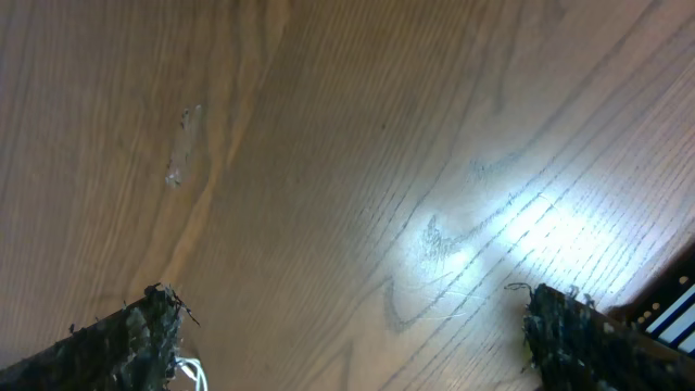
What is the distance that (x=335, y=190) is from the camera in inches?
12.20

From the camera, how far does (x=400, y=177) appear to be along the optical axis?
0.984 feet

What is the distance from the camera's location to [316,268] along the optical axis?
33.8 cm

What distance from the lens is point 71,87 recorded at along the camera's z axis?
0.992ft

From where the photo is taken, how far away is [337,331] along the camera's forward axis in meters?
0.360

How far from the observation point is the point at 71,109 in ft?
1.013

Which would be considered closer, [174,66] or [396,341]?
[174,66]

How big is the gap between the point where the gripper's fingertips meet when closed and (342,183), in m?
0.217

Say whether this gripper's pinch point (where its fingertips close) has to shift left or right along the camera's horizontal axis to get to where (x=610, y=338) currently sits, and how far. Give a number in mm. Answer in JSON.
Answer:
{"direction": "right", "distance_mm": 53}

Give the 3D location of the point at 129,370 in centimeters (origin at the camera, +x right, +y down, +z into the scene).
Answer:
(-4.9, 4.1, 8.0)

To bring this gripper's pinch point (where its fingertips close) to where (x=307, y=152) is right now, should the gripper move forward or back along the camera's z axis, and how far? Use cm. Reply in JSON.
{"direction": "forward", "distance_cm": 20.6}

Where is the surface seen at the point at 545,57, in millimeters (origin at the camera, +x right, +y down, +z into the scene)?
(149, -102, 259)

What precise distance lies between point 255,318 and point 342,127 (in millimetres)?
219

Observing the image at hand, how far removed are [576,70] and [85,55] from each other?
1.286 feet

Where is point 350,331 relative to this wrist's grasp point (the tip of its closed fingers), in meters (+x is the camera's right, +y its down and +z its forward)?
(0.006, 0.106, 0.264)

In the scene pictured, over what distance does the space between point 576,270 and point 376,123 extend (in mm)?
223

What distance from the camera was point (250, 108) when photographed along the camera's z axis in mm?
293

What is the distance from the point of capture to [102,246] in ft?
1.162

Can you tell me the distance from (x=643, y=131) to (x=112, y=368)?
13.87 inches

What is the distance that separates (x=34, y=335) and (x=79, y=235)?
16.2cm

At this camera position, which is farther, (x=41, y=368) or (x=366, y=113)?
(x=366, y=113)

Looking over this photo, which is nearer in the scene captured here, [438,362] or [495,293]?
[495,293]

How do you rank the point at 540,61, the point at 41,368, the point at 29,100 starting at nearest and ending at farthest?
the point at 41,368 < the point at 540,61 < the point at 29,100

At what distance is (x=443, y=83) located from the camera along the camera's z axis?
272 millimetres

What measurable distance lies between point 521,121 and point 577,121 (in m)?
0.042

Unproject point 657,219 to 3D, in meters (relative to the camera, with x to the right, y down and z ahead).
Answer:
(0.261, 0.022, 0.291)

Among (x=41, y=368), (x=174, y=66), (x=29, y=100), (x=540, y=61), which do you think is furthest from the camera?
(x=29, y=100)
